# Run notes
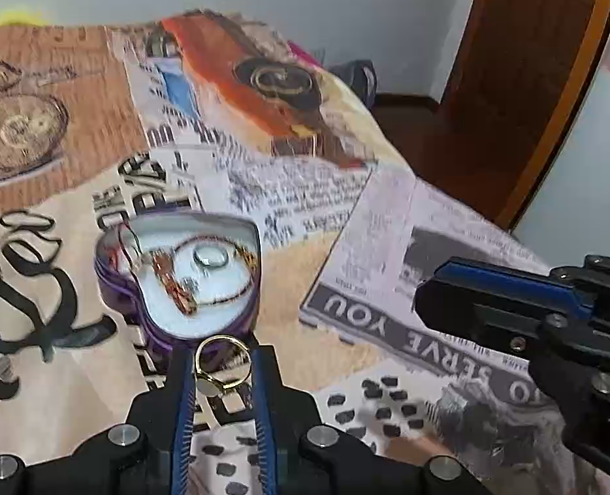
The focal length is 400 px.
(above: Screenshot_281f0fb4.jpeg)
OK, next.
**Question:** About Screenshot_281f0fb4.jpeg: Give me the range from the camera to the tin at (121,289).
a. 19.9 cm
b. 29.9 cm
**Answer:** a

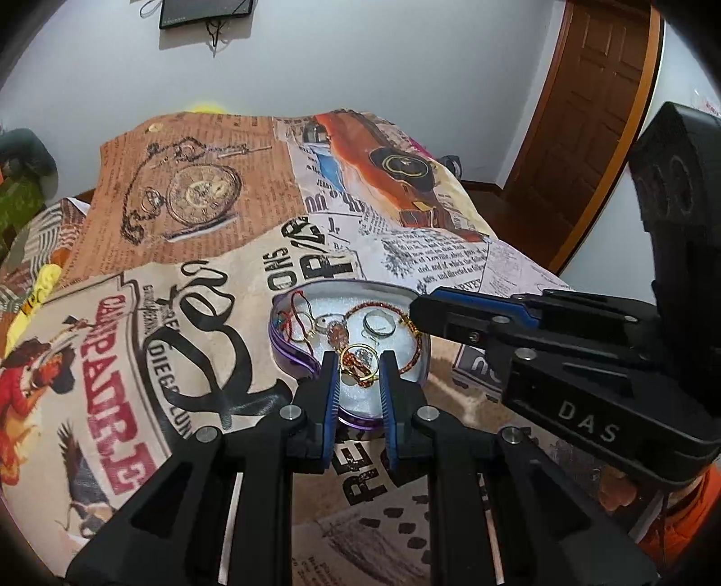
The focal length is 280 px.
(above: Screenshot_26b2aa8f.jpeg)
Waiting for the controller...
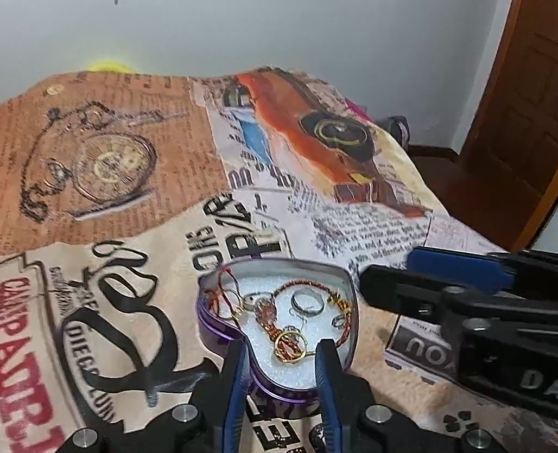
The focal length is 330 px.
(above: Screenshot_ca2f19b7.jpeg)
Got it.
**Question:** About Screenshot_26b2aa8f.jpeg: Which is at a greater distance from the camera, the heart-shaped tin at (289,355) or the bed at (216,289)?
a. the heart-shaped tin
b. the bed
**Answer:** b

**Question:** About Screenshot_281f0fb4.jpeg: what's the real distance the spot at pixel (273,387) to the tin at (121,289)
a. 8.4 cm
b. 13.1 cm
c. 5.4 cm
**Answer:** b

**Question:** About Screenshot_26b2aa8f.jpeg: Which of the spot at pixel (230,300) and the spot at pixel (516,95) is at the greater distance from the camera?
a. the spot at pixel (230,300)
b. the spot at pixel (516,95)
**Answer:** b

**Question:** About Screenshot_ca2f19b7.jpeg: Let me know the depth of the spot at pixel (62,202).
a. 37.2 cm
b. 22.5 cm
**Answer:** a

